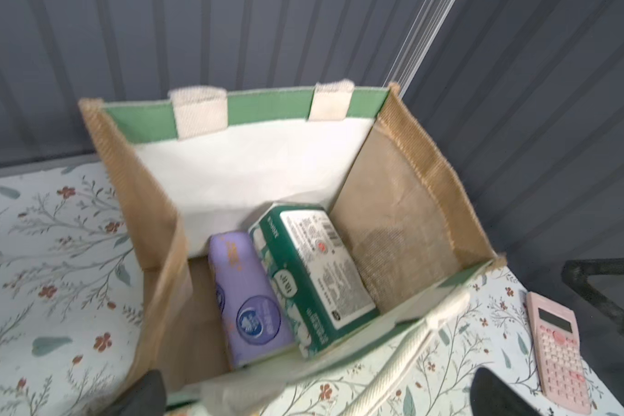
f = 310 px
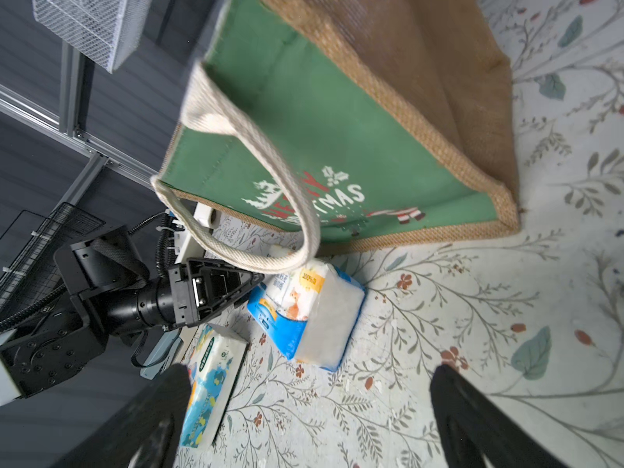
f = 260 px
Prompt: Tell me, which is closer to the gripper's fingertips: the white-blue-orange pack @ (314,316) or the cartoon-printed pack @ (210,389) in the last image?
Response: The white-blue-orange pack

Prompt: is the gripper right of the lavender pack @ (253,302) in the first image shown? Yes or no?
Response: Yes

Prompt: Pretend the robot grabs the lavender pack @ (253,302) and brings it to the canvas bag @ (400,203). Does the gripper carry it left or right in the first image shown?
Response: Right

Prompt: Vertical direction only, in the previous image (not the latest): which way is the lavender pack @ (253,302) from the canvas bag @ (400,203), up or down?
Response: Down

